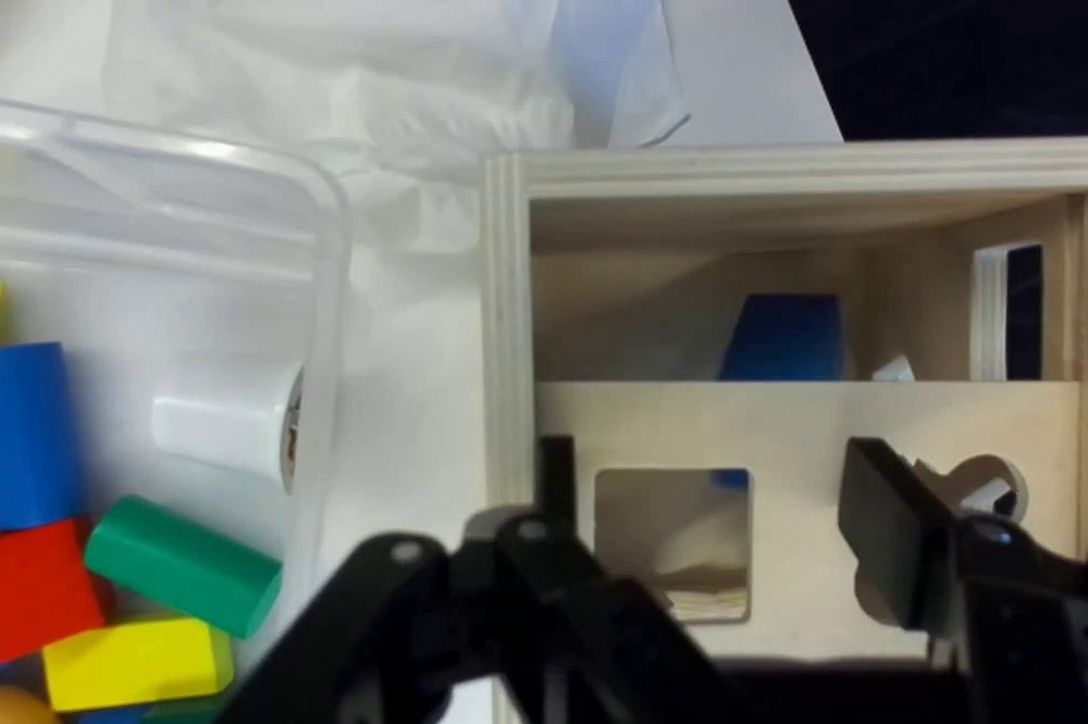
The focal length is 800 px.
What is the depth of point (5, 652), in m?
0.263
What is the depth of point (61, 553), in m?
0.271
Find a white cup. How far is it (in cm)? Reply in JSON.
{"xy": [229, 392], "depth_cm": 25.0}
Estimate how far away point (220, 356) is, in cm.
25.7
